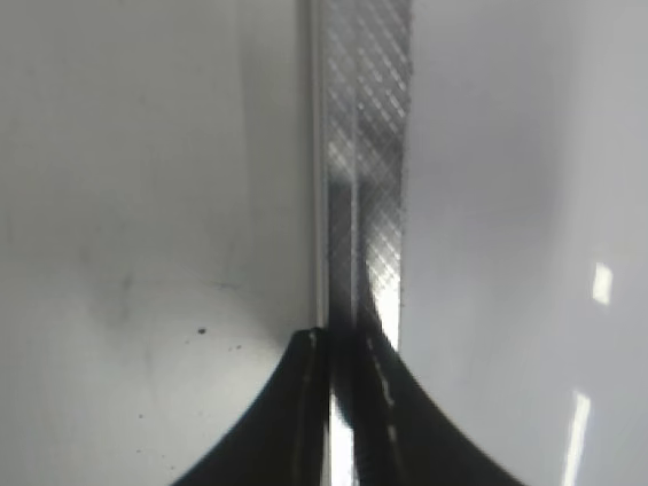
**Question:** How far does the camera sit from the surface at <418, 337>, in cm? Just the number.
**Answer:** 14.7

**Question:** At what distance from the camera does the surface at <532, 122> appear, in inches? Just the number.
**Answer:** 5.4

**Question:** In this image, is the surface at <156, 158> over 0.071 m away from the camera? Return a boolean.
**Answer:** true

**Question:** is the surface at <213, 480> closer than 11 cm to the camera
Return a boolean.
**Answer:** true

